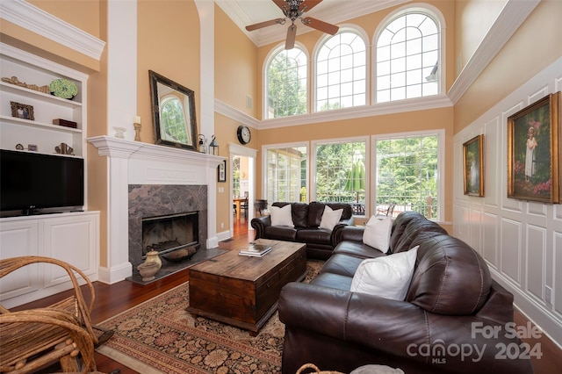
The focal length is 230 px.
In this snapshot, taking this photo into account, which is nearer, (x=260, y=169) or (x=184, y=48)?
(x=184, y=48)

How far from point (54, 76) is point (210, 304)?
136 inches

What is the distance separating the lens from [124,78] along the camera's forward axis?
318 centimetres

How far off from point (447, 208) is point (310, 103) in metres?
3.99

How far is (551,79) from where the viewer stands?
6.40 feet

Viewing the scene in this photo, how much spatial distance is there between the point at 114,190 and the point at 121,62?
5.73 feet

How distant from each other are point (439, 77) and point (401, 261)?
16.7ft

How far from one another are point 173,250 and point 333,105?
4908 millimetres

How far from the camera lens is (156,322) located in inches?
83.0

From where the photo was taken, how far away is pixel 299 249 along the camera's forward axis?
9.28ft

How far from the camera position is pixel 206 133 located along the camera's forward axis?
461 cm

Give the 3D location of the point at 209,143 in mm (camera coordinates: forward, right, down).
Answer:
(4617, -1428, -867)

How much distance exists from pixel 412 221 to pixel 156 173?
3568mm

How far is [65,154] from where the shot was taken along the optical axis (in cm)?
293

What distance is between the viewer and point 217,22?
5137mm

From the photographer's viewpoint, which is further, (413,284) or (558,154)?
(558,154)

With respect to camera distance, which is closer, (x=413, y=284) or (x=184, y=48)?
(x=413, y=284)

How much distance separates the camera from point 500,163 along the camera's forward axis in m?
2.77

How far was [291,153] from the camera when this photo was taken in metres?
6.38

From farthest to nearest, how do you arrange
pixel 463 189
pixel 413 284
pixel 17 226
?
pixel 463 189 > pixel 17 226 > pixel 413 284

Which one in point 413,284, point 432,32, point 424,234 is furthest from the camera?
point 432,32

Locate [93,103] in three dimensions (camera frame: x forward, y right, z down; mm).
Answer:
(3078, -2494, -1116)

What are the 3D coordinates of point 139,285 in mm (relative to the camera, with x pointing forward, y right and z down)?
(2891, -1772, 1234)
